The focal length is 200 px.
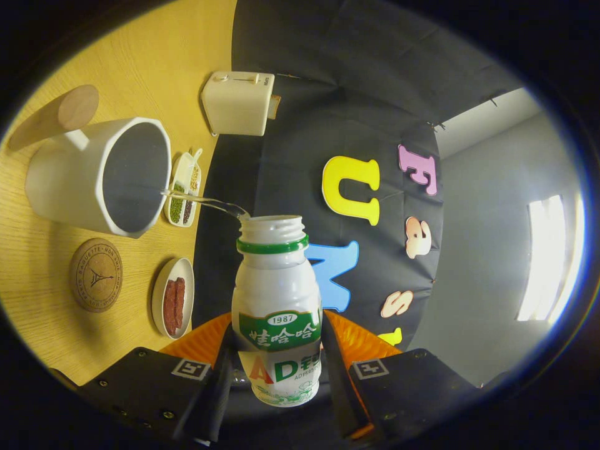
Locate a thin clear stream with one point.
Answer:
(204,200)

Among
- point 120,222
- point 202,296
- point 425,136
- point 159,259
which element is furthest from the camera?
point 425,136

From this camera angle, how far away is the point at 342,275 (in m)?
0.89

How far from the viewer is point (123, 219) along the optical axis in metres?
0.09

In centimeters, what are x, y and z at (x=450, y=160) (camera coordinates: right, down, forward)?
(142.8, -69.9, 144.3)

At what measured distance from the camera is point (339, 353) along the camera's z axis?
8.3cm

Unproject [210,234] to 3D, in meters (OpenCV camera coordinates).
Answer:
(-0.344, 0.038, 0.741)

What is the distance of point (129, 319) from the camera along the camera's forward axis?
18.3 centimetres

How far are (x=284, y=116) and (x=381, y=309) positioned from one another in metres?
1.23

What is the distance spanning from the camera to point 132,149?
0.305ft

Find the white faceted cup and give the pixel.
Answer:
[84,178]

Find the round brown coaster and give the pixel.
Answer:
(95, 275)

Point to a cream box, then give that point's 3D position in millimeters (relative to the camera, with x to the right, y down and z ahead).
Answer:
[238, 103], at (-159, -384, 448)

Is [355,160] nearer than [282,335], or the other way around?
[282,335]

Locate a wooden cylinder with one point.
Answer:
[66, 112]

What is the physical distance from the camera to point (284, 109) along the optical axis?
88.9 centimetres

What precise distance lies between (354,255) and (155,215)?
88.0 centimetres

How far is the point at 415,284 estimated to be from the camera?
3.290 ft

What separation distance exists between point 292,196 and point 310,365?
0.80m

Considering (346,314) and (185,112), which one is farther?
(346,314)

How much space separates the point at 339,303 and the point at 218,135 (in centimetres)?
103.5

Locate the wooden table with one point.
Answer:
(40, 312)

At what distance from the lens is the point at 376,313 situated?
92.2 centimetres
